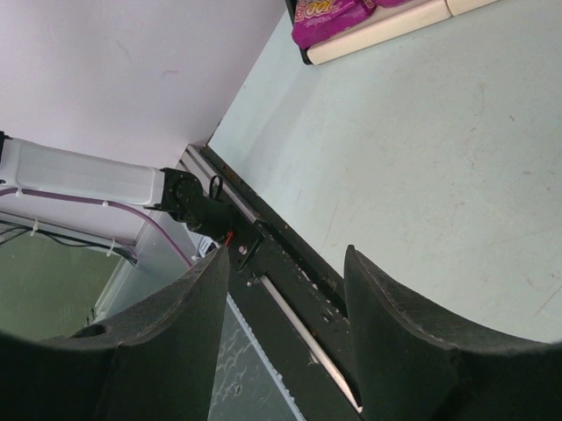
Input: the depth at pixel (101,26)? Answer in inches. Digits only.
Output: 27.6
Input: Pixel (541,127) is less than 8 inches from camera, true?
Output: No.
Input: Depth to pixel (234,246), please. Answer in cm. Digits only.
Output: 62.5
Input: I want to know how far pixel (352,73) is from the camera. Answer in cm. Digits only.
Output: 56.0
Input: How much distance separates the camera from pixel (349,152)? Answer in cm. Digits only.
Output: 51.7
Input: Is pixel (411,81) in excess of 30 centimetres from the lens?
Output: Yes.
